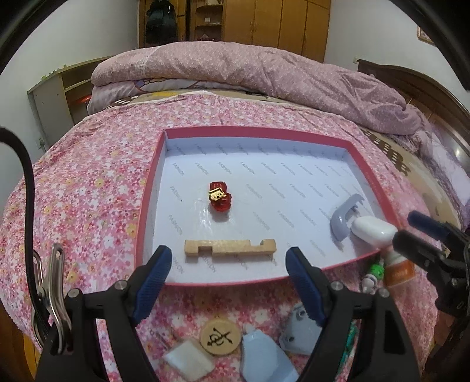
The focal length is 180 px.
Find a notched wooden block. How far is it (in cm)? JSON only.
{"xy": [231, 248], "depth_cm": 14.2}
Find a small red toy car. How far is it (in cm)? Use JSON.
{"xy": [219, 199], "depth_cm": 16.4}
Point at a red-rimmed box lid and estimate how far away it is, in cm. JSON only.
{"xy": [153, 188], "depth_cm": 16.4}
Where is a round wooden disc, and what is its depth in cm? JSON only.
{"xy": [220, 338], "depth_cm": 10.2}
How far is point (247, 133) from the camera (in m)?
0.218
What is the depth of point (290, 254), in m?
0.107
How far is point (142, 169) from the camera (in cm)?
19.4
